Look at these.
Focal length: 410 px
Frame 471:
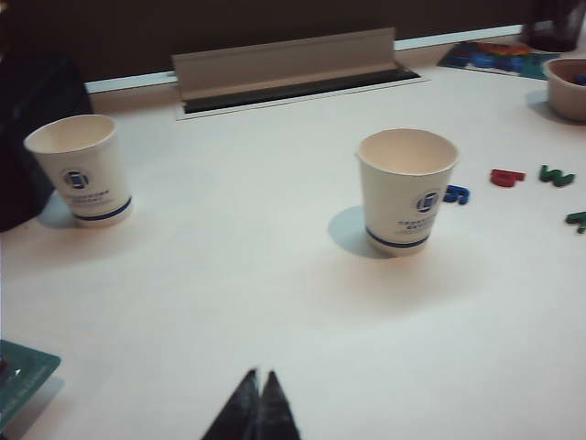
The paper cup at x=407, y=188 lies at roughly 29.2 cm from the camera.
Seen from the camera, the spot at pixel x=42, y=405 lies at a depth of 25.2 cm.
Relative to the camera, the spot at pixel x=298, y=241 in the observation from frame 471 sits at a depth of 36.2 cm.
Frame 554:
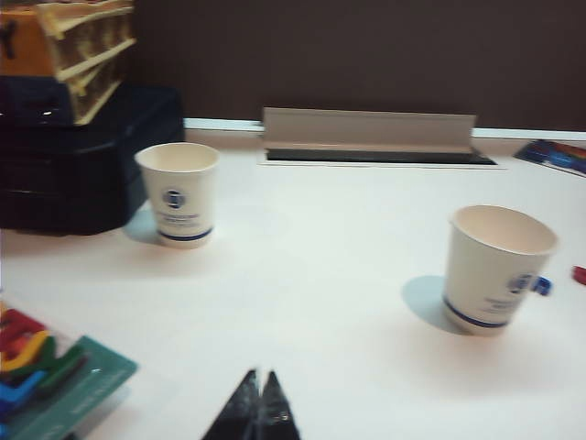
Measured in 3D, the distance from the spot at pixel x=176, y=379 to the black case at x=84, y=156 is 22.0 cm.
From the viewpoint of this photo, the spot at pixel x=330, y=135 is 70.0 cm away.
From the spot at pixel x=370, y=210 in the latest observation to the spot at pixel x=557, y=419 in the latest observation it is 28.6 cm.
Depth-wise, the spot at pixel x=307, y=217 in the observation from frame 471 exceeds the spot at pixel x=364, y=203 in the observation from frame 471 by 5.5 cm.
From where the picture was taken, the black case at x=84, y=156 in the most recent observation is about 37.2 cm away.
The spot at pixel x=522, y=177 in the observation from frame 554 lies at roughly 63.3 cm from the camera.
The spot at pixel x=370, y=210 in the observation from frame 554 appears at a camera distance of 50.3 cm.
